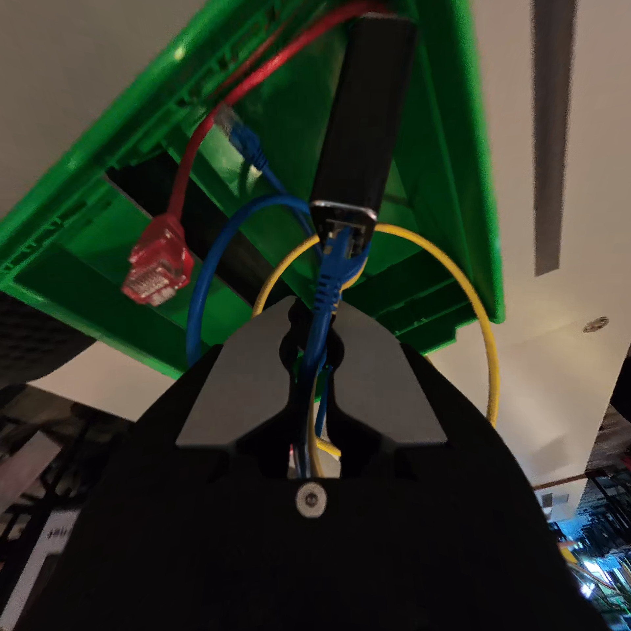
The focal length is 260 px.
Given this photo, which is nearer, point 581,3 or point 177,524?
point 177,524

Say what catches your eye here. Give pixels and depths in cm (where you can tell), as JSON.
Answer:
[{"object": "yellow cord", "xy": [478, 307]}, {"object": "black switch", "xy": [365, 112], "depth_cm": 7.6}, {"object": "green bin", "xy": [444, 171], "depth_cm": 14.4}, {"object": "blue cord", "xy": [321, 307]}, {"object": "red cord", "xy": [184, 177]}]

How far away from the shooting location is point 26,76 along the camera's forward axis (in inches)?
6.00

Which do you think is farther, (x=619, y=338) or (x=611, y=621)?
(x=611, y=621)

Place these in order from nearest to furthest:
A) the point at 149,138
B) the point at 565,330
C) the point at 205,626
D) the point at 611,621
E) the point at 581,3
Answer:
the point at 205,626 < the point at 149,138 < the point at 581,3 < the point at 565,330 < the point at 611,621

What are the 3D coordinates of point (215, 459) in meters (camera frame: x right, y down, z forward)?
(-0.023, 0.033, 0.061)

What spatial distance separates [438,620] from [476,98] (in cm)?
14.6

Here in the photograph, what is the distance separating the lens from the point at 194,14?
0.469 ft

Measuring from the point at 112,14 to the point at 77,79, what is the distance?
0.135ft

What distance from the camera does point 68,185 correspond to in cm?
11.1

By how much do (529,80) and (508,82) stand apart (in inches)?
0.59

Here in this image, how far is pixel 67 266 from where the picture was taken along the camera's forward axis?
21.2cm

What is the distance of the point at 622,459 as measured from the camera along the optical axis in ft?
11.484

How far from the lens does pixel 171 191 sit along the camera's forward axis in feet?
0.521

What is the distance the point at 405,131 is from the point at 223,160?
4.85 inches

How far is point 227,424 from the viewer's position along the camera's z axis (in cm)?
6.8

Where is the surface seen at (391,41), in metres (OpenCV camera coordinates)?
(0.022, -0.078, 0.076)

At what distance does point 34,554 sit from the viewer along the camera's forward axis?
1.593 feet
